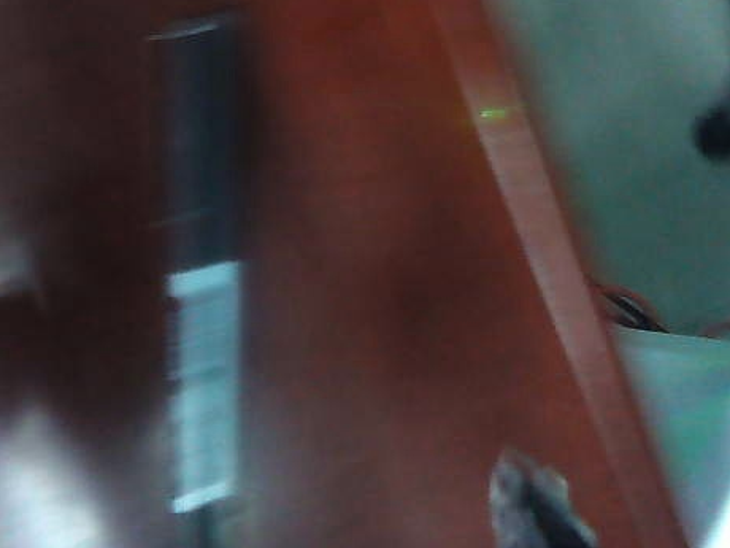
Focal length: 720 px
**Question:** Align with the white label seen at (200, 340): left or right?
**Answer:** left

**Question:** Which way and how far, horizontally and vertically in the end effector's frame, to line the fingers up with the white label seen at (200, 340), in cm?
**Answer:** left by 1.3 cm / down by 3.6 cm

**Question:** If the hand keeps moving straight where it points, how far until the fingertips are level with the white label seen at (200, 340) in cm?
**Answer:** 7.2 cm

